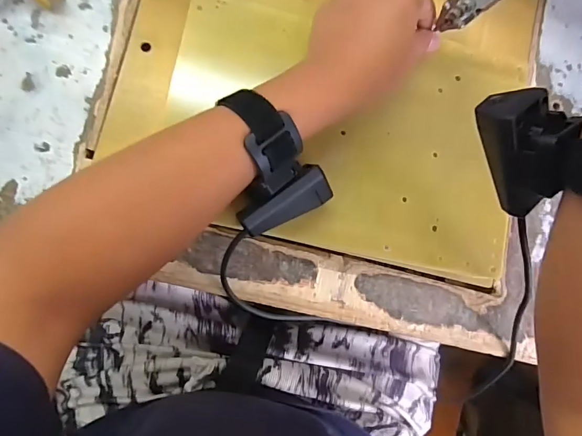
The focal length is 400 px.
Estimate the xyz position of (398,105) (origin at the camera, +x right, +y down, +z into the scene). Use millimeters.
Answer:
(91, -95, 341)

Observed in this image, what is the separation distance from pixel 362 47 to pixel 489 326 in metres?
0.271

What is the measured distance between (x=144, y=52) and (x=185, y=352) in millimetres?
297

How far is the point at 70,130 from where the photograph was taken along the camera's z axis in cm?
33.1

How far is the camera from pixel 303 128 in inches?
10.55

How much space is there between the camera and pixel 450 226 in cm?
33.8

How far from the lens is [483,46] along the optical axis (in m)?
0.395

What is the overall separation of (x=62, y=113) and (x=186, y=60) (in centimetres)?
11.2

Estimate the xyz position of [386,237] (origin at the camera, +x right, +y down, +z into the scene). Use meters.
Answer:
(0.078, 0.016, 0.331)

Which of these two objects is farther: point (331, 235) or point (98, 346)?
point (98, 346)

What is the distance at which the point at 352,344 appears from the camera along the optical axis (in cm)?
46.9

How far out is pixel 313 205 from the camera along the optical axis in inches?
11.72

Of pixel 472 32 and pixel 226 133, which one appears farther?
pixel 472 32

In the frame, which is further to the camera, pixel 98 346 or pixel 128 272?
pixel 98 346

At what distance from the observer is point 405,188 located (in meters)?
0.337

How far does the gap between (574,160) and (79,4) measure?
0.381m

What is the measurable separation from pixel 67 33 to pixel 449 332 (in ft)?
1.378

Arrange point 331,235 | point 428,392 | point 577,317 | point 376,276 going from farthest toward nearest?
1. point 428,392
2. point 376,276
3. point 331,235
4. point 577,317

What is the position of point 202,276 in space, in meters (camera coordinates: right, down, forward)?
(-0.074, 0.049, 0.338)

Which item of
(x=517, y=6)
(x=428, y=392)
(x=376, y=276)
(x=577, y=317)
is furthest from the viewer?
(x=428, y=392)

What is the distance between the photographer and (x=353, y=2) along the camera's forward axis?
278mm

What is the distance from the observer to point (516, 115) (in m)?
0.210

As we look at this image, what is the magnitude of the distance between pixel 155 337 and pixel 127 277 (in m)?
0.214
